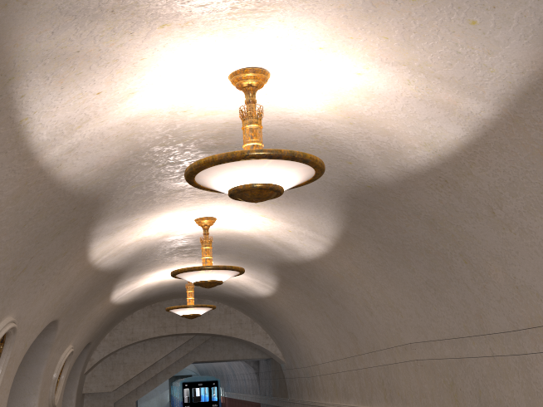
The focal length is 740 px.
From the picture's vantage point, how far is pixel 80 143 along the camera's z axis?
18.6 ft

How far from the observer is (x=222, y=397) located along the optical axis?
39918 millimetres

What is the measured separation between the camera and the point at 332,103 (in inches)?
234

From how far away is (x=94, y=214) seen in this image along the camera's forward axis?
7.80 metres

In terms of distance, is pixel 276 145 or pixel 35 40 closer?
pixel 35 40

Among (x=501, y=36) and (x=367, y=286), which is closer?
(x=501, y=36)

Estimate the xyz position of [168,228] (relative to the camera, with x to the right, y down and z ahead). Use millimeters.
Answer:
(-1442, 343, 10237)

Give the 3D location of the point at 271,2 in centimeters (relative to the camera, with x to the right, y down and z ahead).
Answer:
(0, -119, 446)

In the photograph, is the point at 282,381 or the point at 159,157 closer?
the point at 159,157

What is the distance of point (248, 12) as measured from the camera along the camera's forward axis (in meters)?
4.53

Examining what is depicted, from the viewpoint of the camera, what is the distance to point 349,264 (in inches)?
399

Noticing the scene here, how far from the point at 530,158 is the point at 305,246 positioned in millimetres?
5492

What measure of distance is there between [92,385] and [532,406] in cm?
1446

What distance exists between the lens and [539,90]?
470 cm

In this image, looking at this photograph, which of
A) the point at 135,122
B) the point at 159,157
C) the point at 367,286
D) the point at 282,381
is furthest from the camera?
the point at 282,381

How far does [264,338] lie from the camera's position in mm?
19343

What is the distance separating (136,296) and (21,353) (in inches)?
258

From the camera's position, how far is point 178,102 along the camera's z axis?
18.8ft

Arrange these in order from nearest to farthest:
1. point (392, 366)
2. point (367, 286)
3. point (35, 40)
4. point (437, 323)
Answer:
point (35, 40), point (437, 323), point (367, 286), point (392, 366)

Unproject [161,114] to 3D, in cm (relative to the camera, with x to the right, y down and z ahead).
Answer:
(-87, -70, 587)

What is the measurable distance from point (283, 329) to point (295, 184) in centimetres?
1227

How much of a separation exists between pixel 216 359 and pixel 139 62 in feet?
57.4

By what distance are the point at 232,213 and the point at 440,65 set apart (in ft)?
17.3
